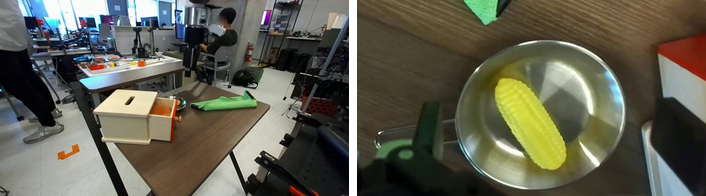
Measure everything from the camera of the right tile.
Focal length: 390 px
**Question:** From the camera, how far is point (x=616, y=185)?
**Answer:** 387 mm

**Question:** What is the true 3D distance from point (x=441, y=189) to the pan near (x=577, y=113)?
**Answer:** 261 mm

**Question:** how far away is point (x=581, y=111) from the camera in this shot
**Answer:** 346 mm

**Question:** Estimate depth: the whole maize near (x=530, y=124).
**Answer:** 321 mm

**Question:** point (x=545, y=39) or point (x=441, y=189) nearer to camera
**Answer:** point (x=441, y=189)

